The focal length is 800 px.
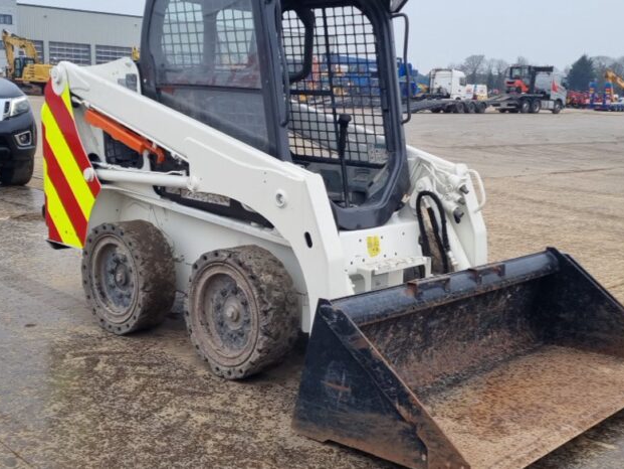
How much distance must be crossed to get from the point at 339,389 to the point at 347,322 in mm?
286

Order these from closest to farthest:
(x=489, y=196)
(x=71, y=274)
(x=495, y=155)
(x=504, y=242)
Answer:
(x=71, y=274) < (x=504, y=242) < (x=489, y=196) < (x=495, y=155)

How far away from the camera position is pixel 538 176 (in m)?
13.7

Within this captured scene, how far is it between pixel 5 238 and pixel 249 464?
491cm

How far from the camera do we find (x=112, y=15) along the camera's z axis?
223ft

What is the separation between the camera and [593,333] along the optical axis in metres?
4.33

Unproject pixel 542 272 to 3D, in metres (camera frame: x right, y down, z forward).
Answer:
(1.26, 0.21, 4.36)

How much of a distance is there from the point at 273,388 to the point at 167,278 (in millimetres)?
1015

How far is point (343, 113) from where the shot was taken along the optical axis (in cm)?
488

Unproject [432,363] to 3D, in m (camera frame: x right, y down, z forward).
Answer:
(0.59, 0.63, 3.88)

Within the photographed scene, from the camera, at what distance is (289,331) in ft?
12.9

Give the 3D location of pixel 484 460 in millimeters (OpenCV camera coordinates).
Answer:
(676, 882, 3119)

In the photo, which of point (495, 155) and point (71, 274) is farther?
point (495, 155)

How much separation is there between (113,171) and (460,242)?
6.98 ft

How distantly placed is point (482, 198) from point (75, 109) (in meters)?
2.56

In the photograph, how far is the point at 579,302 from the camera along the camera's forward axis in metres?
4.38

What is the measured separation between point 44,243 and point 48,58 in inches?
2520

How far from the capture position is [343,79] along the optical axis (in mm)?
4868

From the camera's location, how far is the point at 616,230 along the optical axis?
864 cm

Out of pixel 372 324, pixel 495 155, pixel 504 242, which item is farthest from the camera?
pixel 495 155

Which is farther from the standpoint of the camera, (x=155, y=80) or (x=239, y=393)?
(x=155, y=80)

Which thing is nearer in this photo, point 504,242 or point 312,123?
point 312,123

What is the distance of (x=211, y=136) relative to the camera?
418 centimetres
